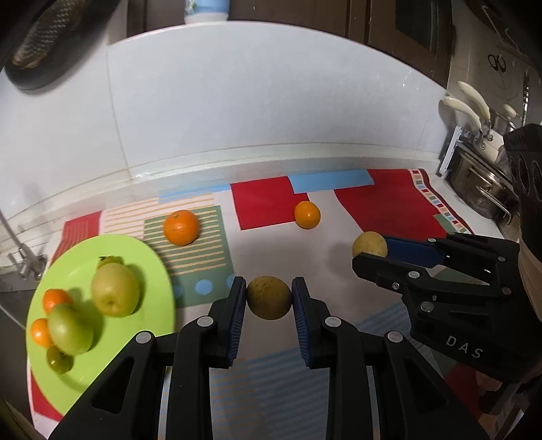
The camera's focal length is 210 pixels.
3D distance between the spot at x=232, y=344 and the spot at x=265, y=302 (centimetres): 3.9
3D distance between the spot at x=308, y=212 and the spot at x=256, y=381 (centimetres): 18.5
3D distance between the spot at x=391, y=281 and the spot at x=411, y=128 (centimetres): 41.3
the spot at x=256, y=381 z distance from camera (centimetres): 12.9
